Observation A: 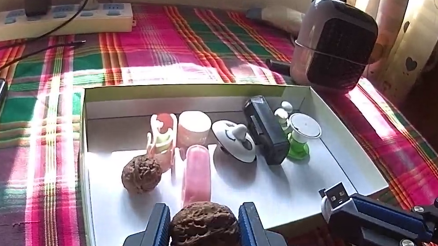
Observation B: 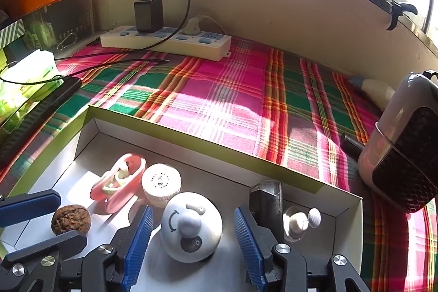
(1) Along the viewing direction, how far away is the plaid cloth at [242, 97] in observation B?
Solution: approx. 0.230 m
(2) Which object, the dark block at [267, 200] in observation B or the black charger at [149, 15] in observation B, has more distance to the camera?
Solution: the black charger
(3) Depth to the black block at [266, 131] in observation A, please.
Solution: approx. 0.235 m
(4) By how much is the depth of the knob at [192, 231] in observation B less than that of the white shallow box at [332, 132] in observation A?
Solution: 0.155 m
